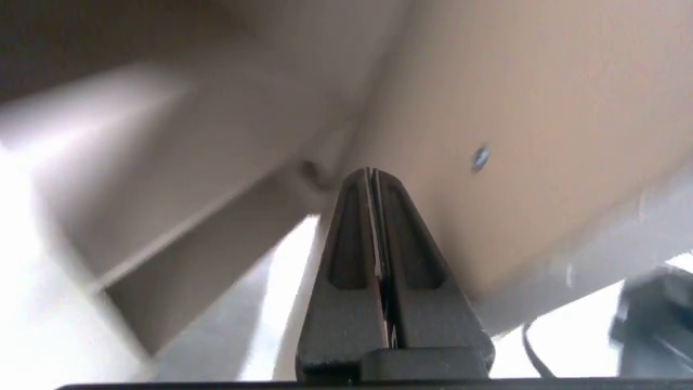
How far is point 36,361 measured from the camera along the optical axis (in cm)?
31.0

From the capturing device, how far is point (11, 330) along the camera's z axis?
0.267 meters

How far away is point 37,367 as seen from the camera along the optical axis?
0.316 m

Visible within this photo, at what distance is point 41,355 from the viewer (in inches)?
12.35

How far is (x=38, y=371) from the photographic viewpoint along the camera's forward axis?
1.050ft
